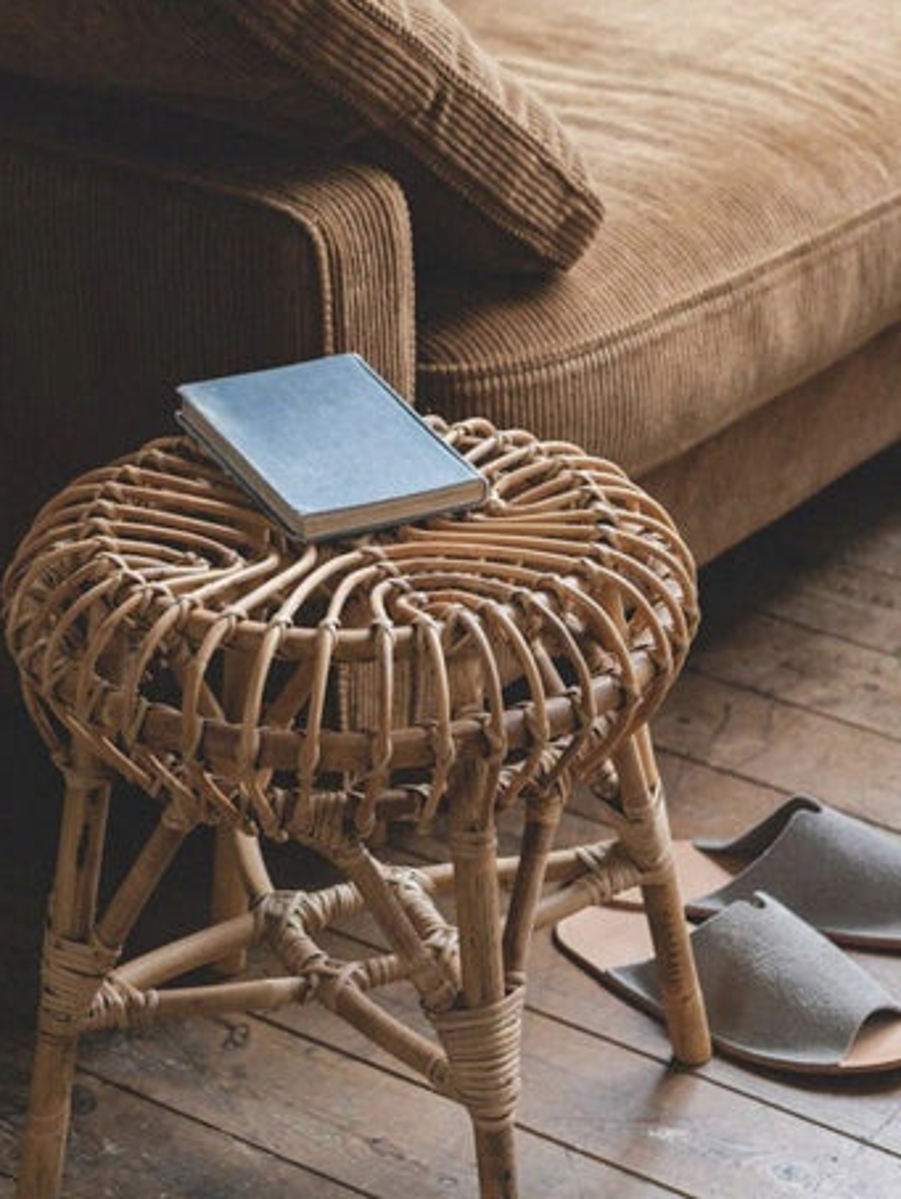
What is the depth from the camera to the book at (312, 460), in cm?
269.3
